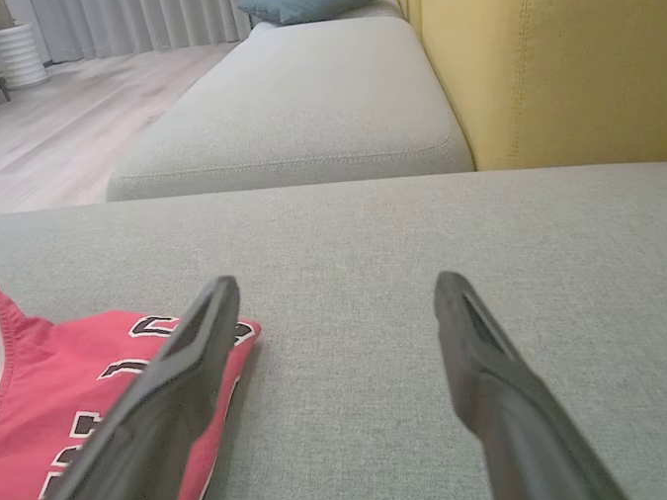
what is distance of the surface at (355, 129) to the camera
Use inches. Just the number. 28.1
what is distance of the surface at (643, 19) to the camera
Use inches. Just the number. 19.9
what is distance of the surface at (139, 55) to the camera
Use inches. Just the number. 143.0
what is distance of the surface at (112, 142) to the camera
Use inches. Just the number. 76.7
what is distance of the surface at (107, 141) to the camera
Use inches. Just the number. 77.0
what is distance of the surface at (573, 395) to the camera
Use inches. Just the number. 10.1
